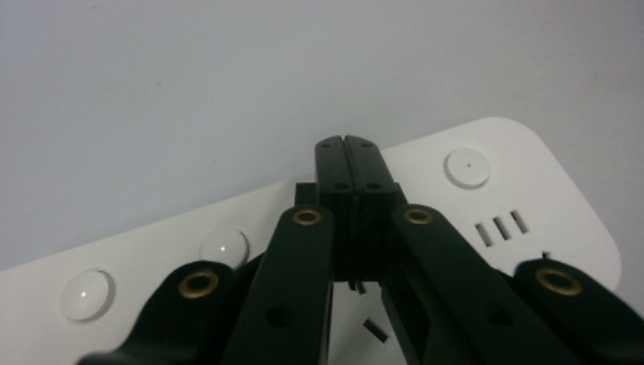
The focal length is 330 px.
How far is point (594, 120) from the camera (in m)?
0.157
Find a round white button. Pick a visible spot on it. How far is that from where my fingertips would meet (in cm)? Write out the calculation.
Where the fingertips would meet: pixel (351, 188), depth ≈ 11.2 cm
Round white button: pixel (465, 161), depth ≈ 11.4 cm
Forward = object depth − fingertip depth = 11.4 − 11.2 = 0.2 cm
Right of the fingertips ≈ 4.0 cm
Down from the fingertips ≈ -0.9 cm
Distance = √(forward² + right² + down²) = √(0.2² + 4.0² + (-0.9)²) = 4.1 cm
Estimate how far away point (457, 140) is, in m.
0.120
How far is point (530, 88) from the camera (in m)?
0.166
